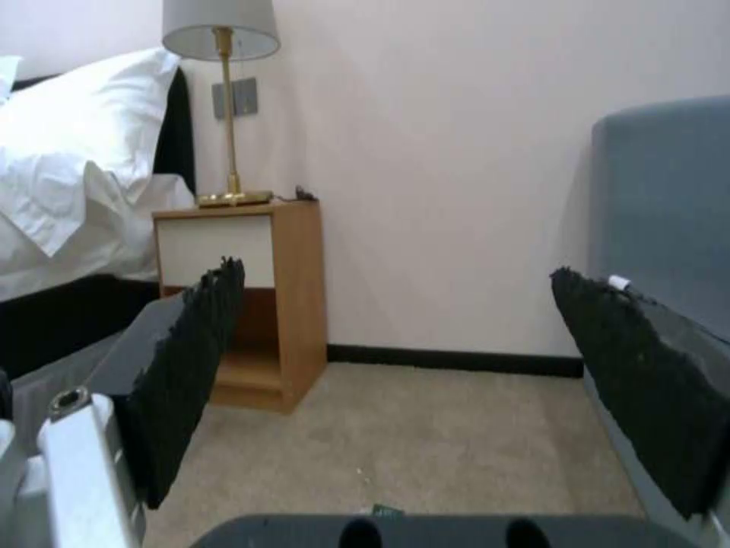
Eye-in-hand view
(1) How much distance separates the camera from the surface at <414, 401>, in m?
Solution: 1.06
(2) How distant is the surface at <353, 407> from the surface at <414, 401>, in m?
Solution: 0.18
(3) Less than 0.4 meters from the camera: is that where the surface at <353, 407> is?
Solution: no
(4) Let me know the depth of the surface at <382, 97>. Measure in m.
Solution: 1.18
(5) Give the depth of the surface at <359, 215> relative to the camera. Measure in m.
Solution: 1.25
(6) Give me the range from the camera to the surface at <338, 90>. Measure in m.
Solution: 1.22
(7) So how far away from us is the surface at <391, 259> in this picture, in m?
Solution: 1.23
(8) Could you estimate how far the surface at <331, 256> is from the camera, in m?
Solution: 1.29
